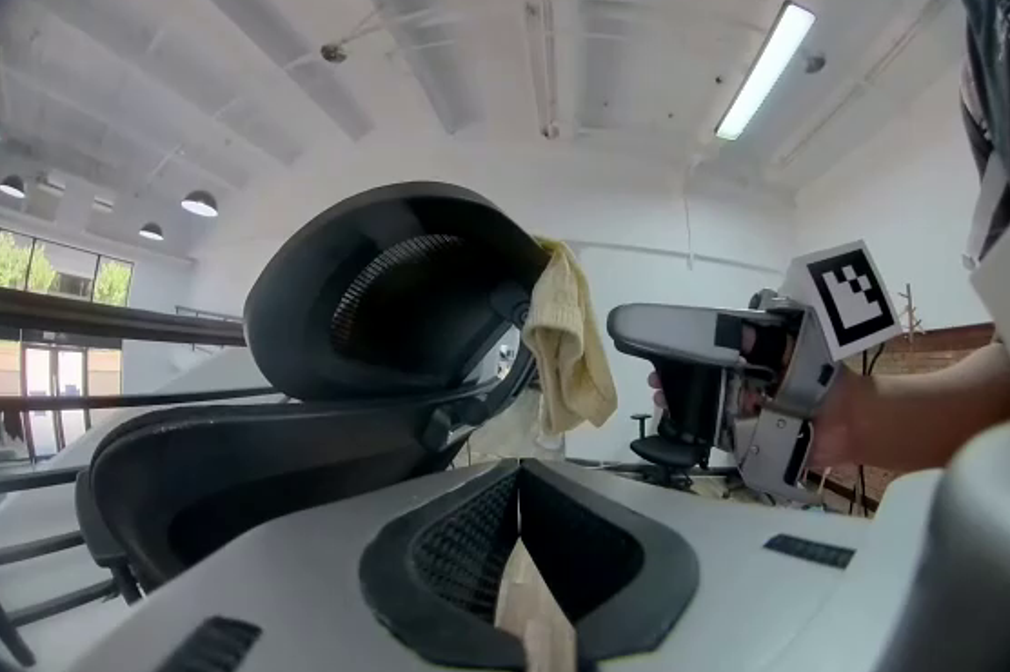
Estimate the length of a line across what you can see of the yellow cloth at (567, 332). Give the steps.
Actual size ~ 5.7 cm
Endpoints: (523, 342), (596, 326)
Apparent size = sqrt((596 - 523)**2 + (342 - 326)**2) = 75 px
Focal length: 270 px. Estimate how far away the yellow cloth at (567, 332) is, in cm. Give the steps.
Distance = focal length * actual size / apparent size = 270 * 5.7 / 75 = 20.5 cm
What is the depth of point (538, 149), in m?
2.778
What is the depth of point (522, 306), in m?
0.233
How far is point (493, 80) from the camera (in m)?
2.231
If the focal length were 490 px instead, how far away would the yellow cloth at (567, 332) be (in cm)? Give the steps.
Distance = focal length * actual size / apparent size = 490 * 5.7 / 75 = 37.2 cm
